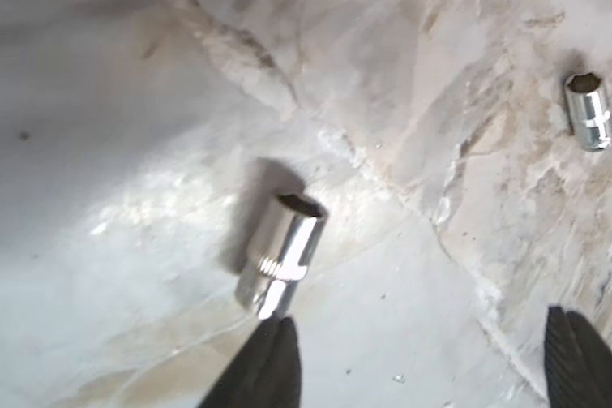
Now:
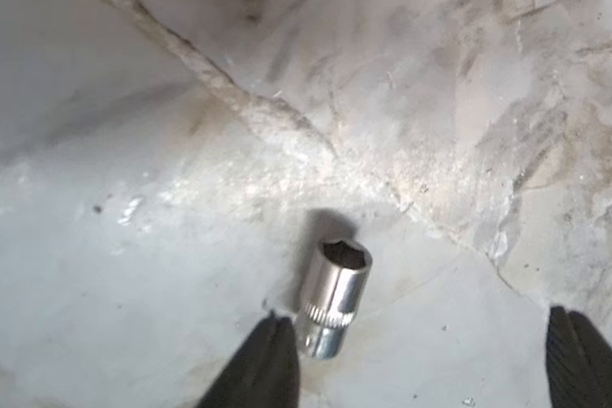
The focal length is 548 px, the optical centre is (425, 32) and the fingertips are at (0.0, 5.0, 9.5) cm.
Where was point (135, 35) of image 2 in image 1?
out of view
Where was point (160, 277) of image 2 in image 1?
[88, 224]
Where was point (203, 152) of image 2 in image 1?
[156, 81]
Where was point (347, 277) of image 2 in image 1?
[308, 226]
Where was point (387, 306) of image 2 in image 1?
[331, 269]
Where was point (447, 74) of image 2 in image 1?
[411, 27]
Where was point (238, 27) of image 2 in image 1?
out of view
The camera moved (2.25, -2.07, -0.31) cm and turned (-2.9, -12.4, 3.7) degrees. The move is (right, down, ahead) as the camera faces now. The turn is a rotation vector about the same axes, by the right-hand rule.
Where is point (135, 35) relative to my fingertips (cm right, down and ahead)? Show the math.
Match in image 1: out of view, so can't triangulate
Depth ≈ 12.0 cm
Right of the camera = (x − centre x) × depth ÷ focal length = (135 − 425) × 12.0 ÷ 548 = -6.4 cm
Down from the camera = (y − centre y) × depth ÷ focal length = (35 − 32) × 12.0 ÷ 548 = 0.1 cm
Offset = (right, down, depth) − fingertips = (-6.4, 0.1, 12.0) − (0.0, 5.0, 9.5) = (-6.4, -4.9, 2.5) cm
If I closed now, would that point be between the fingertips? no
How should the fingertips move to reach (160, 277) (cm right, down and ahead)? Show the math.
Match in image 1: (88, 224)
Lens distortion: small
Corrected for the turn = (88, 224) rotated by (2.9, 12.4, -3.7) degrees = (248, 192)
Shift in x = 248 − 160 = 88 px
Pixels from centre = 248 − 425 = -177 px
Depth = (focal length × move right − pixels from centre × move ahead) ÷ shift = (548 × 2.25 − (-177) × (-0.31)) ÷ 88 = (1233 − 54.87) ÷ 88 = 1178.13 ÷ 88 = 13.4 cm
Right of the camera ≈ -6.5 cm
Down from the camera ≈ 5.6 cm
Offset = (right, down, depth) − fingertips = (-6.5, 5.6, 13.4) − (0.0, 5.0, 9.5) = (-6.5, 0.6, 3.9) cm
If I closed now, would that point be between the fingertips? no
